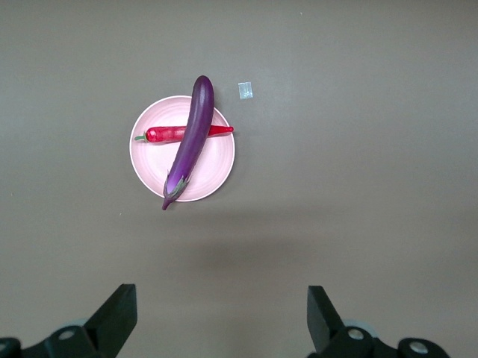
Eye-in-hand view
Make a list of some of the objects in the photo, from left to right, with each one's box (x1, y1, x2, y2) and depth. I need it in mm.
pink plate: [129, 95, 235, 202]; 563 mm
red chili pepper: [134, 125, 234, 142]; 529 mm
purple eggplant: [162, 75, 214, 210]; 494 mm
clear tape piece: [238, 82, 253, 100]; 550 mm

